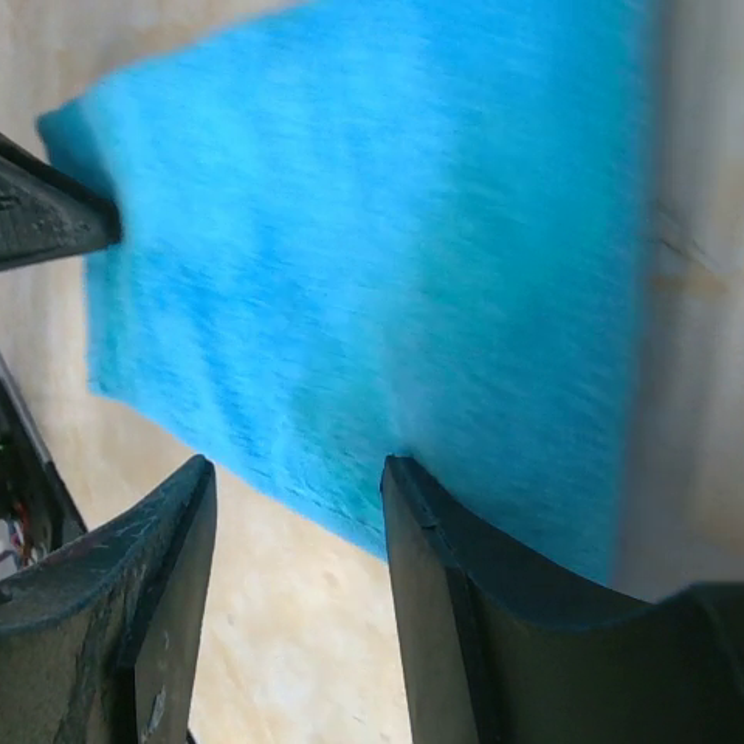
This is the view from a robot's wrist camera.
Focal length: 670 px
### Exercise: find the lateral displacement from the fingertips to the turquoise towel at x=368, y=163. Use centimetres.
Right by 1.4 centimetres

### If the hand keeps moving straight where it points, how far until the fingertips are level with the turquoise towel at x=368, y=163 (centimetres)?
4.5 centimetres

